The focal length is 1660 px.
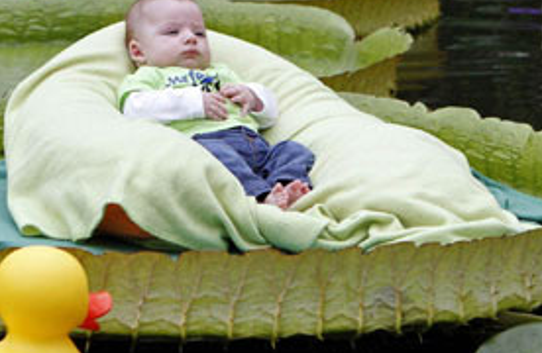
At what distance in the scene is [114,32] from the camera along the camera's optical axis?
3.33 meters

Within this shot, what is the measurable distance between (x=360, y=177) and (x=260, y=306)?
42cm

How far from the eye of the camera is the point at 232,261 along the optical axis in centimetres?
239

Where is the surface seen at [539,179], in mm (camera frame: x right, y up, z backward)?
(510, -6, -3148)

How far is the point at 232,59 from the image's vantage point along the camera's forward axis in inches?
134

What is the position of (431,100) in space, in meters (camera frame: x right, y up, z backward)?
(0.43, 0.20, -4.47)

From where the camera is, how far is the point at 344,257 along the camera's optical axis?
239 centimetres

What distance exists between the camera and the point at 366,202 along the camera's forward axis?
2.69 meters

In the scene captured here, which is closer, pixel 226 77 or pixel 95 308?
pixel 95 308

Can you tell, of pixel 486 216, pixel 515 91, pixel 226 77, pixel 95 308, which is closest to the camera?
pixel 95 308

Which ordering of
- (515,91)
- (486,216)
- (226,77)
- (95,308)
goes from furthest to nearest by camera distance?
(515,91)
(226,77)
(486,216)
(95,308)

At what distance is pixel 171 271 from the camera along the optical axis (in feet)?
7.85

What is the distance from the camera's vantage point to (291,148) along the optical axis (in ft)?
9.93

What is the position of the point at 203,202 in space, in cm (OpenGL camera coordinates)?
(-11, -4, -263)

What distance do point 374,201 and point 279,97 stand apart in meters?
0.65

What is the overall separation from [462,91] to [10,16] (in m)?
1.24

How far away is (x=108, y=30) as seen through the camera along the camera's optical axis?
3324 millimetres

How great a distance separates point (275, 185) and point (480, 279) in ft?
1.82

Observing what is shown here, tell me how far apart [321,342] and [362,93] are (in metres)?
1.36

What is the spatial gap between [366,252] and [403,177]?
31cm

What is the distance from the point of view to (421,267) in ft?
7.87

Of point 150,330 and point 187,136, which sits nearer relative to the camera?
point 150,330

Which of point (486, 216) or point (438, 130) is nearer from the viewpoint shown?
point (486, 216)
